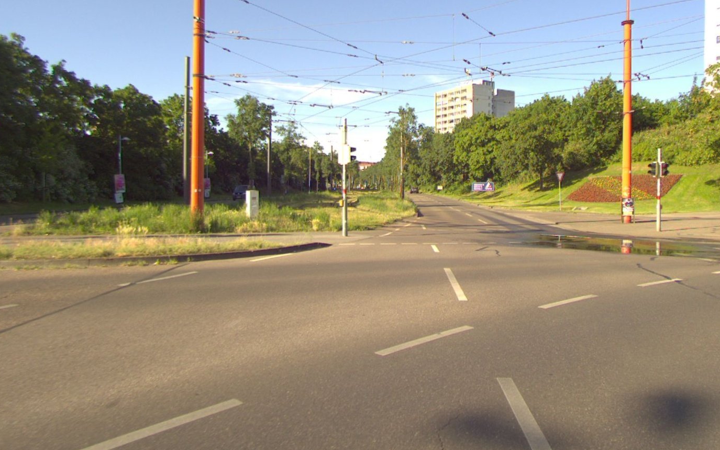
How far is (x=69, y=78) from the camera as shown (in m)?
46.1

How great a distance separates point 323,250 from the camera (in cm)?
1223

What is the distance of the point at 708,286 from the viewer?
8.22 meters

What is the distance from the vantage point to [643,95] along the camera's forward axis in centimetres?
6092

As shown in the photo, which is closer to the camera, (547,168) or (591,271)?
(591,271)

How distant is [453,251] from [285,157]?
4246 cm

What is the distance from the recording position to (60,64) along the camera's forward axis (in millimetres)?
47564

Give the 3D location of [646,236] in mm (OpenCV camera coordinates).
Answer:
(10210, 380, 18090)

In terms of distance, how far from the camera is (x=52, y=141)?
42.4 m

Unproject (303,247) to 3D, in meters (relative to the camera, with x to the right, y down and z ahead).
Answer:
(-1.37, 0.51, 12.89)

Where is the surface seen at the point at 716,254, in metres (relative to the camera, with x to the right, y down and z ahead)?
(9.03, 0.71, 12.84)

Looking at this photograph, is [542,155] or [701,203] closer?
[701,203]

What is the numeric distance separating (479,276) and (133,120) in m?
50.6

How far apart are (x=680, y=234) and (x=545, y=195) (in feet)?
117

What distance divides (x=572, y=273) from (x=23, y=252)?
1023cm

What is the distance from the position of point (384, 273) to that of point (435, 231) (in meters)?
10.4

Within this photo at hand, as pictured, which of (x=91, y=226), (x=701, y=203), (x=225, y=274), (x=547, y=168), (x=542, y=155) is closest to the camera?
(x=225, y=274)

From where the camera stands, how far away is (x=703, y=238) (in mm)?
17074

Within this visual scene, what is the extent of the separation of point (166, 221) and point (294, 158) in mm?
42346

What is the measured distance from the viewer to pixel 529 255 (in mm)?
11888

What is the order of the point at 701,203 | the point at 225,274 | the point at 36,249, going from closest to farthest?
the point at 225,274
the point at 36,249
the point at 701,203

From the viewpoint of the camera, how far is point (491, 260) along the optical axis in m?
10.9

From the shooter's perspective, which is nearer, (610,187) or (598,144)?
(610,187)
